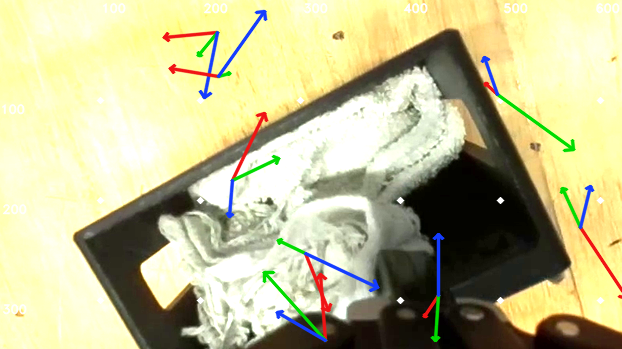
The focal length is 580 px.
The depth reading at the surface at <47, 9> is 31.0cm.
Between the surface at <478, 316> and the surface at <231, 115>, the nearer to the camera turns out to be the surface at <478, 316>.
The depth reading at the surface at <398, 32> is 29.5cm.
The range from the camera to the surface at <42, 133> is 32.0cm.
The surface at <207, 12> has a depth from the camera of 30.3cm.
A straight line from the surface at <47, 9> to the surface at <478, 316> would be 28.2cm long.
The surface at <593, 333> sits 11.8cm from the camera.
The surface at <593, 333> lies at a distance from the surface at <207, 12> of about 24.5cm.
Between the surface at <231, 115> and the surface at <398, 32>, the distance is 9.6cm.
